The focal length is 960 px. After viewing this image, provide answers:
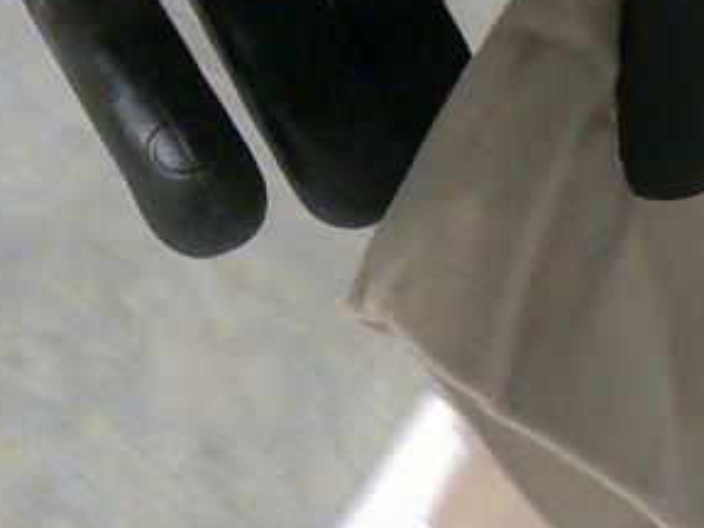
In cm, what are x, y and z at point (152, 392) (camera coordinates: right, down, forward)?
(-12.1, 7.9, 61.3)

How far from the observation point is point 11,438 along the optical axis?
0.60m

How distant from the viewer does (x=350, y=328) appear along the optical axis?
0.64 m

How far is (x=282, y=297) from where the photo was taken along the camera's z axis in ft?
2.06

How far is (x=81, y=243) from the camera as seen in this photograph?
2.004 feet

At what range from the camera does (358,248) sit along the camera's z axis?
0.64 m

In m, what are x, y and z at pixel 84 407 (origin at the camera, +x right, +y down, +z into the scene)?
(-0.161, 0.087, 0.606)

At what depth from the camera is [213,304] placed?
0.62 metres

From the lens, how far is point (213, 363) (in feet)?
2.03

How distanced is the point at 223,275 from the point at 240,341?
0.04m

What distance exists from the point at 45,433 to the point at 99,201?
14.4 centimetres

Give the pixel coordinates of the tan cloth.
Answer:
[649,365]

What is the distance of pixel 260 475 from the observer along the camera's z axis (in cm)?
62.1

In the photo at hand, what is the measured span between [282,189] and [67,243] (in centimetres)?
13.6

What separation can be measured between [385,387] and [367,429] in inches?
1.14
